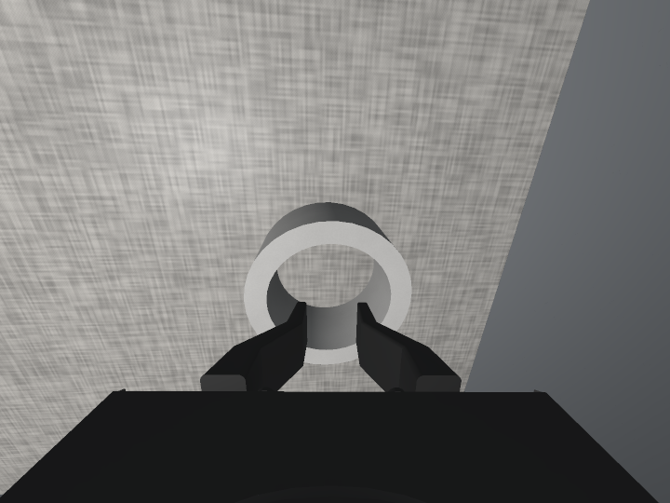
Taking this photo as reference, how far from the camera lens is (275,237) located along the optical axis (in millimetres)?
139

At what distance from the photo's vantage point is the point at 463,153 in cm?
17.4

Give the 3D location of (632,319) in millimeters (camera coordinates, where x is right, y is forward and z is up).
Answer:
(1526, 1303, -346)

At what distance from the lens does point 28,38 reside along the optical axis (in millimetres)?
133

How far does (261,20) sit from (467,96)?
0.129 meters

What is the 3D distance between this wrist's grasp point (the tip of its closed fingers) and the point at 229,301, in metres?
0.116

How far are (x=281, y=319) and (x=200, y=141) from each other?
125 millimetres

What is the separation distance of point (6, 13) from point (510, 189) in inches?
12.23

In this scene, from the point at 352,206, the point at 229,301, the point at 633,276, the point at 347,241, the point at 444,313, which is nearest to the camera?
the point at 347,241

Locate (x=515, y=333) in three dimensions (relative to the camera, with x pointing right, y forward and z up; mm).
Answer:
(906, 1277, -414)

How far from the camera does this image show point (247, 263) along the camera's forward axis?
0.193 m

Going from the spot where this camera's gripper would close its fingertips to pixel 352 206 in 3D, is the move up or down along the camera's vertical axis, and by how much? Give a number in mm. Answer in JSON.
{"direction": "up", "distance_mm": 67}

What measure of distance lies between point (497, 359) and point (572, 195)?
2.820 feet

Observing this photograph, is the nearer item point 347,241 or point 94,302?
point 347,241

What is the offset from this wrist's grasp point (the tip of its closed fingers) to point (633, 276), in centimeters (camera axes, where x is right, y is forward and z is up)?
(140.6, 107.1, -8.1)

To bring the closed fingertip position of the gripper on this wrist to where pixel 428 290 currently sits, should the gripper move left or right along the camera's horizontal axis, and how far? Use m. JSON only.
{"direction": "right", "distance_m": 0.081}

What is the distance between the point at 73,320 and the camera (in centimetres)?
20.0

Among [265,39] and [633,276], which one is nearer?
[265,39]

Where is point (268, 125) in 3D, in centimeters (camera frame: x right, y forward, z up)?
(-4.1, 15.8, 7.8)

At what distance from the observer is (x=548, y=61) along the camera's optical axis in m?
0.157

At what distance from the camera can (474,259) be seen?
0.207m

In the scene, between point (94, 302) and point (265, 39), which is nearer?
point (265, 39)

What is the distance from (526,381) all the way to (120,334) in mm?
1864

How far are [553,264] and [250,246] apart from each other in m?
1.402

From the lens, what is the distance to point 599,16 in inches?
30.95

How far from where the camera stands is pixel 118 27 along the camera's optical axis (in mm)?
134

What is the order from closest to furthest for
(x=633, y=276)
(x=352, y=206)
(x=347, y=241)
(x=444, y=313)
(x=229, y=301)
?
(x=347, y=241)
(x=352, y=206)
(x=229, y=301)
(x=444, y=313)
(x=633, y=276)
